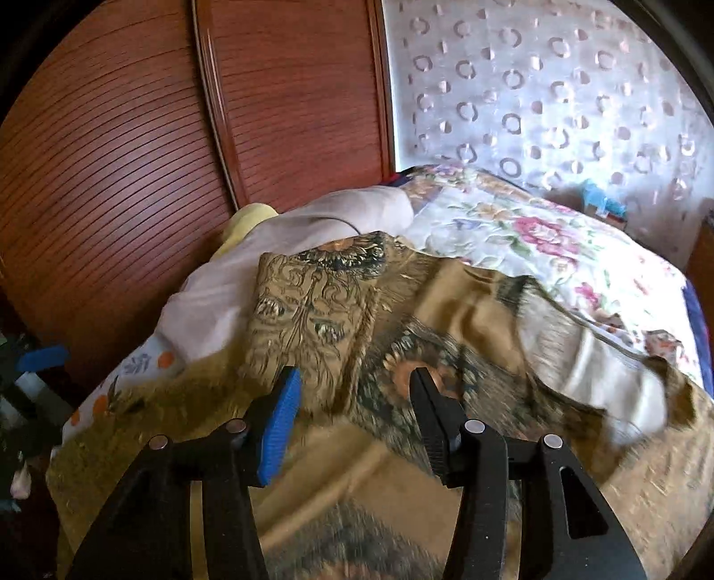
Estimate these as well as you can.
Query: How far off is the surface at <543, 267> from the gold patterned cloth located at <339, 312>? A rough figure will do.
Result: 68 cm
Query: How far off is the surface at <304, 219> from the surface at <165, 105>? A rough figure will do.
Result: 55 cm
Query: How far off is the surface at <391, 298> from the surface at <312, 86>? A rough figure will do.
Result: 80 cm
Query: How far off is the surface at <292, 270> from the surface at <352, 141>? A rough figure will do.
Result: 86 cm
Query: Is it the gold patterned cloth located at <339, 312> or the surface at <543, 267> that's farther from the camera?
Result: The surface at <543, 267>
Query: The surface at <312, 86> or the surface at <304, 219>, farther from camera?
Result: The surface at <312, 86>
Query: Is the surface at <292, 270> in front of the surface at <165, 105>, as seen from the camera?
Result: Yes
